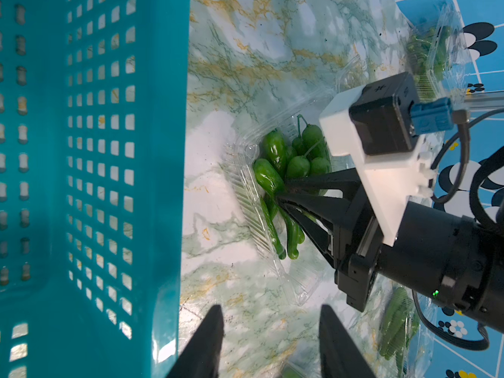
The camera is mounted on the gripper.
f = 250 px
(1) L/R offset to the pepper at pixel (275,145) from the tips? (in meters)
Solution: 0.011 meters to the right
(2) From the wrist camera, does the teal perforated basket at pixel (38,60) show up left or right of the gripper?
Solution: left
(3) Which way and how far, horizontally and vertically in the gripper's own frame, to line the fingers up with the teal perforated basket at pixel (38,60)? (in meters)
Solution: 0.133 meters to the left, then 0.078 meters up
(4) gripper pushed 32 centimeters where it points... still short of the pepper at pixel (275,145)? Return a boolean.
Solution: false
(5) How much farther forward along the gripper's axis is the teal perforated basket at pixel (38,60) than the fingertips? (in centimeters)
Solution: about 9.9 centimeters
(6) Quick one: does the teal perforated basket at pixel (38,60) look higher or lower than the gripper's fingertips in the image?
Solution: higher
